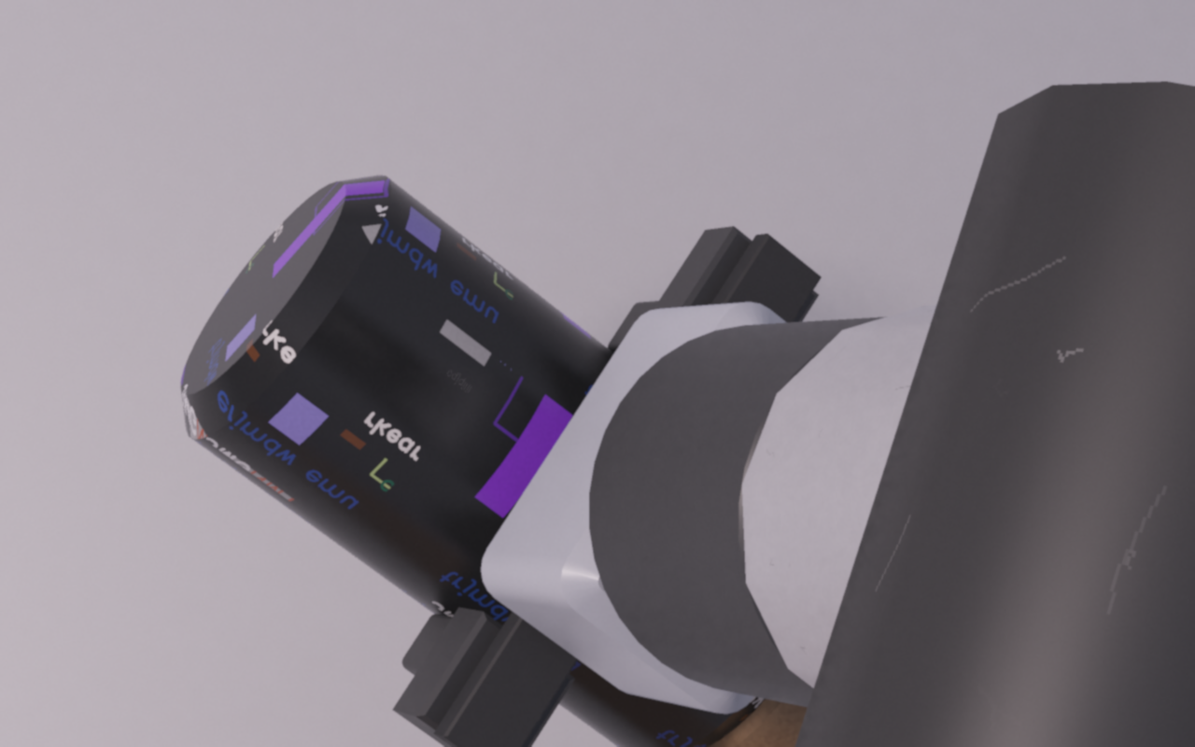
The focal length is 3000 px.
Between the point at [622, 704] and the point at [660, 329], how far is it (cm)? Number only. 8.9
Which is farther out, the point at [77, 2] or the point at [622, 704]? point at [77, 2]
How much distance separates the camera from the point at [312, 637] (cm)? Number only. 71.6
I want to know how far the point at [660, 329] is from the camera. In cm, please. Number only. 52.4
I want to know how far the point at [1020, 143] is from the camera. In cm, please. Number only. 37.4
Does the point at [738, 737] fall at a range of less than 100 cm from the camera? Yep.
